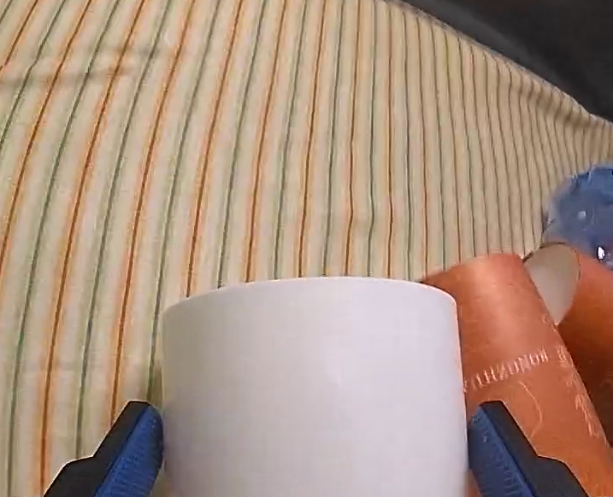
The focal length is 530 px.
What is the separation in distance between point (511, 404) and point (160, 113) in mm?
140

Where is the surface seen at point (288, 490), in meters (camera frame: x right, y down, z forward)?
(-0.003, 0.043, 0.087)

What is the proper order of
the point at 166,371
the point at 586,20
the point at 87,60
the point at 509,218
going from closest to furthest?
the point at 166,371 < the point at 87,60 < the point at 509,218 < the point at 586,20

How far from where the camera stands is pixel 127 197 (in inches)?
5.99

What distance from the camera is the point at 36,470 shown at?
11.4 centimetres

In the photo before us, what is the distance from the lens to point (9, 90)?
0.460 ft

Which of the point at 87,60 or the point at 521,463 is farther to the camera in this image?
the point at 87,60

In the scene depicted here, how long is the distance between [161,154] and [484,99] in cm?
18.2

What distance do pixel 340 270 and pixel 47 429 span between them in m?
0.110

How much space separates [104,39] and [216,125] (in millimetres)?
51

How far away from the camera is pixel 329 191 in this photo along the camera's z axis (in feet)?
0.629

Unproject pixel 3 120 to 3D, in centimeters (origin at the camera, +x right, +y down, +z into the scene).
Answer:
(-9.2, -4.0, 13.7)

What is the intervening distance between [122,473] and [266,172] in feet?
0.384

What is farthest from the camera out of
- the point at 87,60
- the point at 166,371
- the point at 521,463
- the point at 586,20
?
the point at 586,20

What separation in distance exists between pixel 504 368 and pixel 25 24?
186 mm

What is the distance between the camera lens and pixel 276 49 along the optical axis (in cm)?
20.0

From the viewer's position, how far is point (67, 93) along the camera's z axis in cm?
15.0

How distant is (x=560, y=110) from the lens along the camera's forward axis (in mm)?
301

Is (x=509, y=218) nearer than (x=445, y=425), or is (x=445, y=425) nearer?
(x=445, y=425)

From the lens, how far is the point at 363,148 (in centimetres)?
20.9

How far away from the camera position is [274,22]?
0.204 meters

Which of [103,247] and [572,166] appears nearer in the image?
[103,247]

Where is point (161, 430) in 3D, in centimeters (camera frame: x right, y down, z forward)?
(-3.3, 4.1, 11.2)
